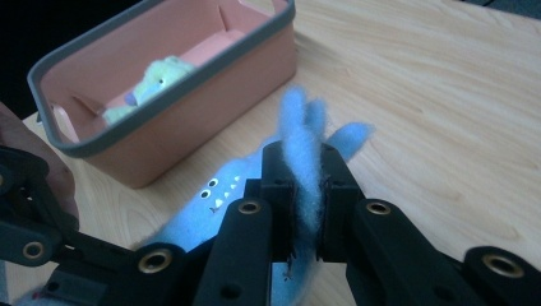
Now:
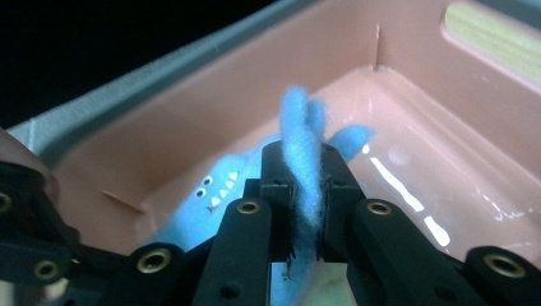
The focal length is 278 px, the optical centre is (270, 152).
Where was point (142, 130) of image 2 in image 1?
[92, 59]
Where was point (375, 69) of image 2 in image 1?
[226, 31]
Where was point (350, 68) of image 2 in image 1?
[212, 31]
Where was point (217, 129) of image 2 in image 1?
[136, 64]
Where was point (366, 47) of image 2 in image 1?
[217, 18]
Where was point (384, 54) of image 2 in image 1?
[227, 21]
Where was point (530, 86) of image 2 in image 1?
[265, 13]
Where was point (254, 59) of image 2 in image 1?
[149, 21]
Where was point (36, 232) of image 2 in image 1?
on the gripper
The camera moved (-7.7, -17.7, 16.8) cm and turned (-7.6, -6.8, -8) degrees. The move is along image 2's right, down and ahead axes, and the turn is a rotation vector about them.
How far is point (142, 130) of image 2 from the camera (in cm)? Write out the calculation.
Same point in image 1: (92, 59)
Lens distortion: small
With the camera's turn undone = (92, 59) rotated by (7.6, 6.8, 8) degrees = (143, 1)
Parallax in y = 1 - 130 = -129 px
Pixels from centre = 1 - 152 = -151 px
Depth = (focal length × move down - pixels from centre × move ahead) / parallax = (278 × (-17.7) - (-151) × 16.8) / (-129) = (-4920.6 - (-2536.8)) / (-129) = -2383.8 / (-129) = 18.5 cm
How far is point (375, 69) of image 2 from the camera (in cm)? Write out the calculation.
Same point in image 1: (226, 31)
Lens distortion: small
With the camera's turn undone = (226, 31) rotated by (7.6, 6.8, 8) degrees = (278, -18)
Parallax in x = 278 - 375 = -97 px
Pixels from centre = 278 - 270 = 8 px
Depth = (focal length × move right - pixels from centre × move ahead) / parallax = (278 × (-7.7) - 8 × 16.8) / (-97) = (-2140.6 - 134.4) / (-97) = -2275 / (-97) = 23.5 cm
